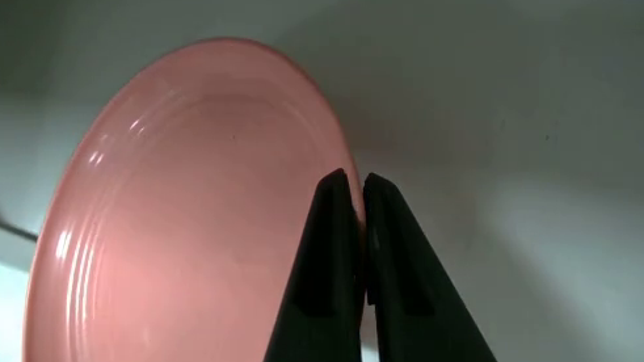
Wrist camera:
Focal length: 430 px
1. Need depth of the pink plate @ x=172, y=236 from the camera.
about 17.4 cm
2. What's the z-distance of the point at x=156, y=360 from the camera?
about 16.1 cm
3. Which of the point at x=71, y=205 and the point at x=382, y=226 is at the front, depth-wise?
the point at x=382, y=226
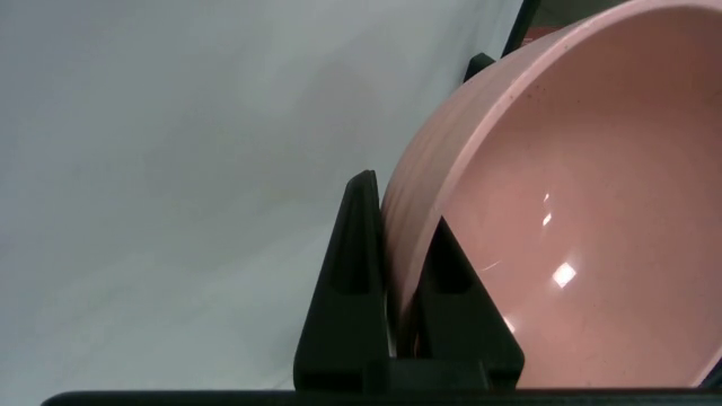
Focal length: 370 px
4. Need depth of the pink bowl @ x=564, y=193 from the camera.
about 15.3 cm
5. What's the z-distance of the point at x=69, y=20 from the camera?
about 8.8 cm
